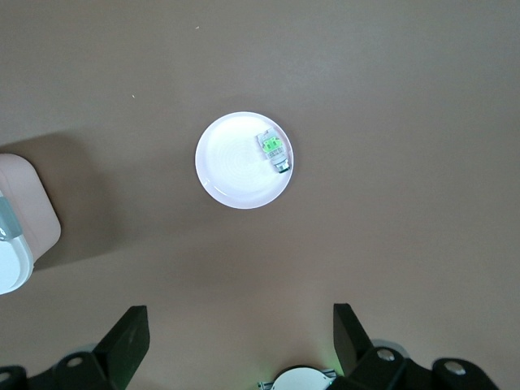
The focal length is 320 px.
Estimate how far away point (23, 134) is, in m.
0.583
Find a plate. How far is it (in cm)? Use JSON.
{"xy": [237, 174], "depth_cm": 61.1}
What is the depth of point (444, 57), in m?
0.563
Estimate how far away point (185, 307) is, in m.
0.692
